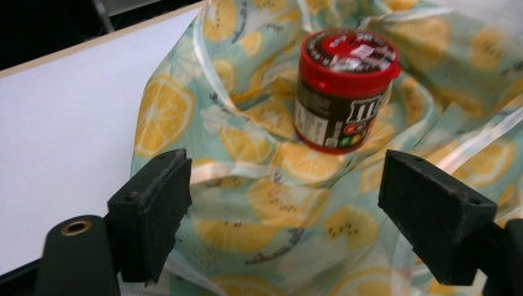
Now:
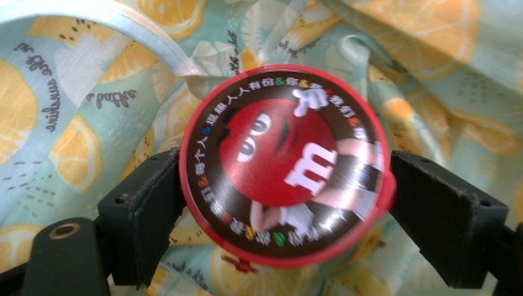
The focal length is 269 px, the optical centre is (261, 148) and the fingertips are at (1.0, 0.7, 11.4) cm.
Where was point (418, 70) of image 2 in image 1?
[422, 65]
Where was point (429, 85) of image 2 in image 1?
[429, 75]
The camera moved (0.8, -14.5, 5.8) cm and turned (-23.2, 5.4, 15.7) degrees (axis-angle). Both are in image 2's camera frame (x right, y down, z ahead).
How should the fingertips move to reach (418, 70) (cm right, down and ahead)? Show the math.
Match in image 1: (422, 65)
Lens distortion: small
With the camera's turn undone = (422, 65) rotated by (23.2, -5.4, -15.7) degrees = (378, -122)
Shift in y = -122 - 70 = -192 px
Pixels from centre = -122 - 148 = -270 px
Depth = (focal length * move down - pixels from centre * move ahead) / shift = (269 * (-14.5) - (-270) * 5.8) / (-192) = (-3900.5 - (-1566)) / (-192) = -2334.5 / (-192) = 12.2 cm
Right of the camera = (x - centre x) * depth / focal length = (418 - 261) * 12.2 / 269 = 7.1 cm
Down from the camera = (y - centre y) * depth / focal length = (70 - 148) * 12.2 / 269 = -3.5 cm
From the fingertips = (right, down, depth) - fingertips = (7.1, -3.5, 12.2) - (1.0, 0.7, 11.4) = (6.1, -4.2, 0.8) cm
Between the fingers? no
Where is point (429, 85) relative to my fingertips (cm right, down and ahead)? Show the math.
Match in image 1: (429, 75)
Lens distortion: small
With the camera's turn undone = (429, 75) rotated by (23.2, -5.4, -15.7) degrees = (387, -109)
Shift in y = -109 - 85 = -194 px
Pixels from centre = -109 - 148 = -257 px
Depth = (focal length * move down - pixels from centre * move ahead) / shift = (269 * (-14.5) - (-257) * 5.8) / (-194) = (-3900.5 - (-1490.6)) / (-194) = -2409.9 / (-194) = 12.4 cm
Right of the camera = (x - centre x) * depth / focal length = (429 - 261) * 12.4 / 269 = 7.7 cm
Down from the camera = (y - centre y) * depth / focal length = (85 - 148) * 12.4 / 269 = -2.9 cm
From the fingertips = (right, down, depth) - fingertips = (7.7, -2.9, 12.4) - (1.0, 0.7, 11.4) = (6.7, -3.6, 1.0) cm
Between the fingers? no
